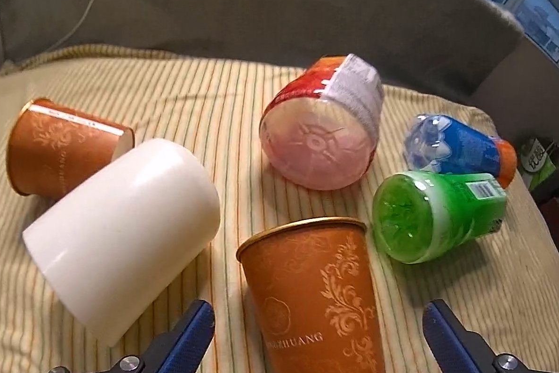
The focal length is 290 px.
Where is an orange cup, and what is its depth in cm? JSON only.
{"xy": [307, 270], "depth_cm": 11.9}
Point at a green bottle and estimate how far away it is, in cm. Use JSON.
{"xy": [425, 214], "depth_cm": 17.1}
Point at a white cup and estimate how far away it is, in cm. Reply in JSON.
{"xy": [114, 242], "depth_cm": 9.5}
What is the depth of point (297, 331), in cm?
11.4
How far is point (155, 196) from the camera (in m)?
0.112
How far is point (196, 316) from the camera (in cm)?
9.6
